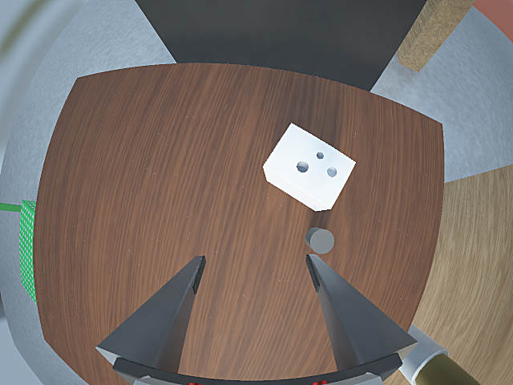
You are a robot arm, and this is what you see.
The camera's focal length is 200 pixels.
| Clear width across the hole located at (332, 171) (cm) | 0.9 cm |
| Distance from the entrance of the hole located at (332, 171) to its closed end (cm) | 0.8 cm |
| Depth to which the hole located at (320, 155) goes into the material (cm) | 1.0 cm |
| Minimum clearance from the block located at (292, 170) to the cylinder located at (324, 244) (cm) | 2.0 cm |
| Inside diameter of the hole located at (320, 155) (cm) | 0.7 cm |
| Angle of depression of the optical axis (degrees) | 81 deg |
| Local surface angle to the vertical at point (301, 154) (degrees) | 90 deg |
